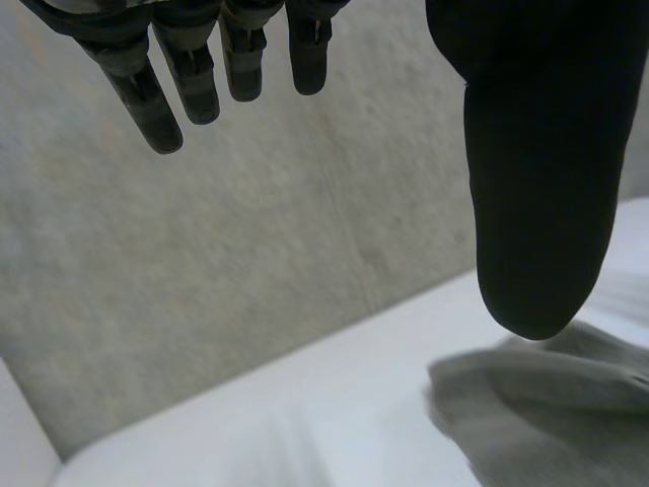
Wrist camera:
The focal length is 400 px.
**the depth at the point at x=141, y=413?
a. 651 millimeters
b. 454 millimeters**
a

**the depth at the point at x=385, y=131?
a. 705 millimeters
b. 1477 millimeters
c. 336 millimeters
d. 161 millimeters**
a

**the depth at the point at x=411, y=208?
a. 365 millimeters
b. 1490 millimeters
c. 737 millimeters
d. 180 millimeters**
c

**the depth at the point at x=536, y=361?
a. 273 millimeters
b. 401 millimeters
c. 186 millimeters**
b

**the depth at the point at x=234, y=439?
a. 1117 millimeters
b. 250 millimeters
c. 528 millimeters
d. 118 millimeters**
c

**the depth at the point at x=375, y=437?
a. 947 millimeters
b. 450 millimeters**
b

